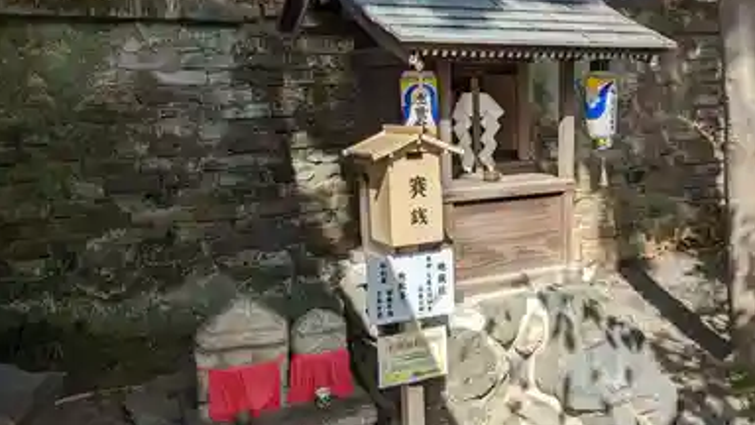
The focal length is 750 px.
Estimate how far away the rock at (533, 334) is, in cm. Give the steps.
Edge pixels: (540, 313), (524, 356)
Actual size ≈ 32.1 cm
Size in pixels = √((540 − 524)² + (356 − 313)²) = 46 px
Depth = focal length × actual size / size in pixels = 750 × 32.1 / 46 = 523.4 cm
